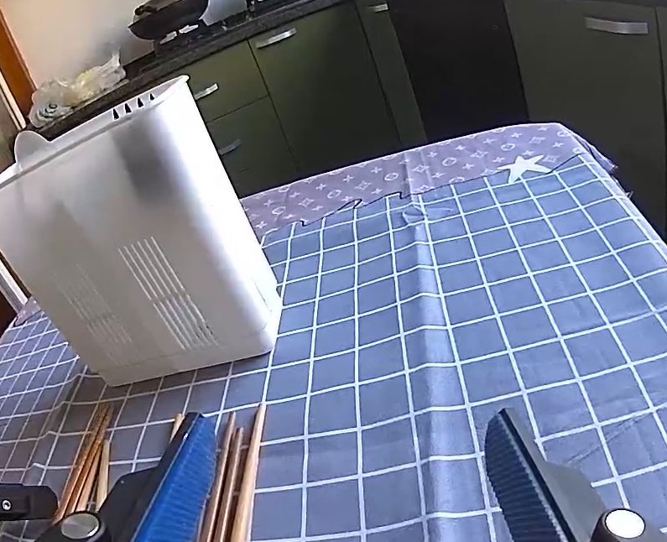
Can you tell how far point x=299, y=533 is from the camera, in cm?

19.6 centimeters

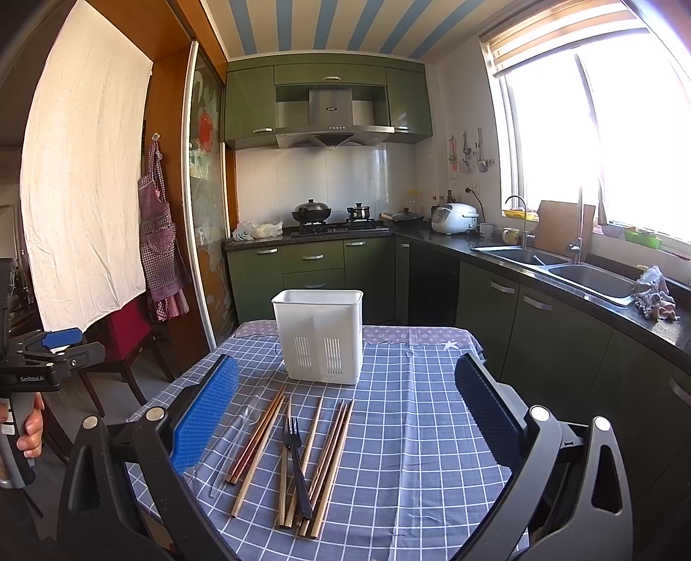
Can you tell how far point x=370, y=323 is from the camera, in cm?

220.1 centimeters

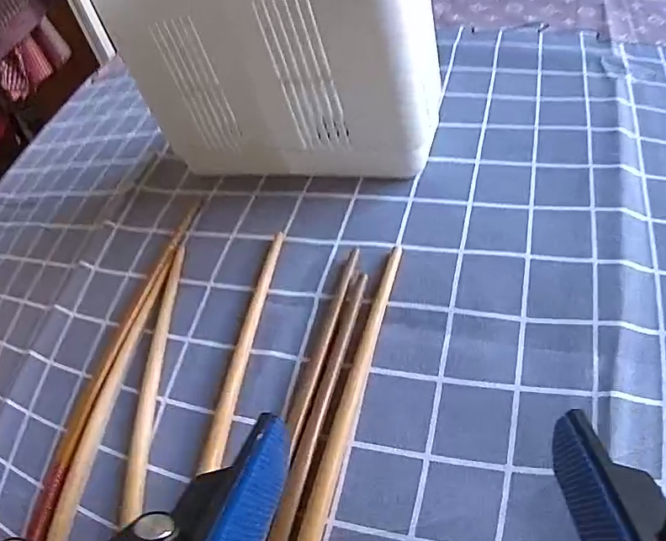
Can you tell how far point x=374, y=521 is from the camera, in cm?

14.5 centimeters

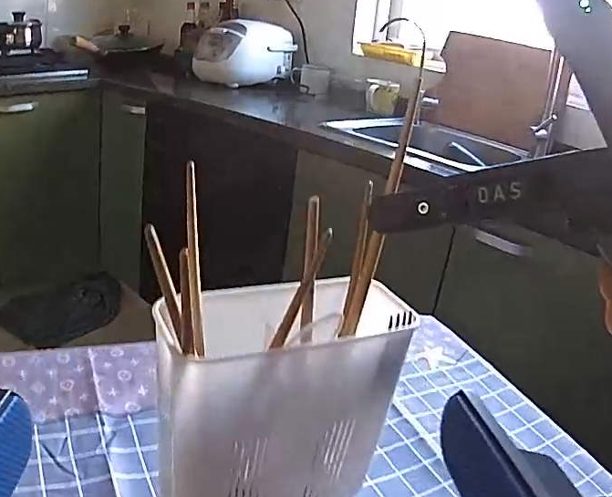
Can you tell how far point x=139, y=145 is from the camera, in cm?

163.4 centimeters

